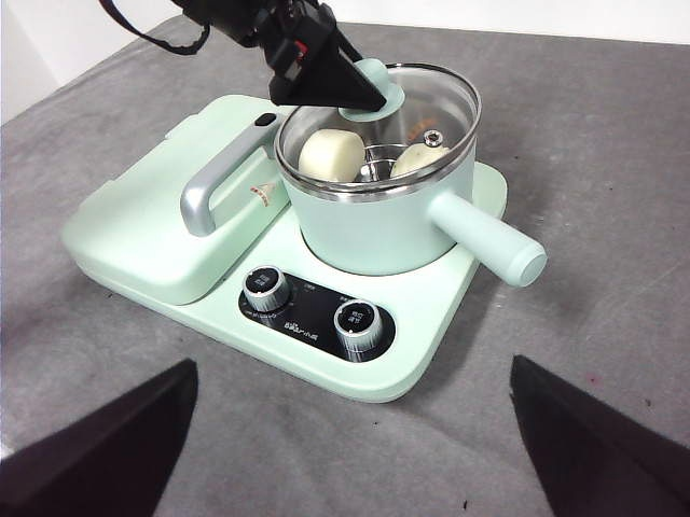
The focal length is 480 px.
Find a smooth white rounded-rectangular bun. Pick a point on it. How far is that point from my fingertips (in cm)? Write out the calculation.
Where the fingertips would meet: pixel (357, 373), depth ≈ 12.3 cm
Smooth white rounded-rectangular bun: pixel (331, 156), depth ≈ 39.0 cm
Forward = object depth - fingertip depth = 39.0 - 12.3 = 26.7 cm
Right of the fingertips ≈ -1.9 cm
Down from the fingertips ≈ -11.0 cm
Straight-line distance = √(forward² + right² + down²) = √(26.7² + (-1.9)² + (-11.0)²) = 28.9 cm
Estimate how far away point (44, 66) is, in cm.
140.1
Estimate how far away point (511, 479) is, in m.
0.32
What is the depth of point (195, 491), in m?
0.35
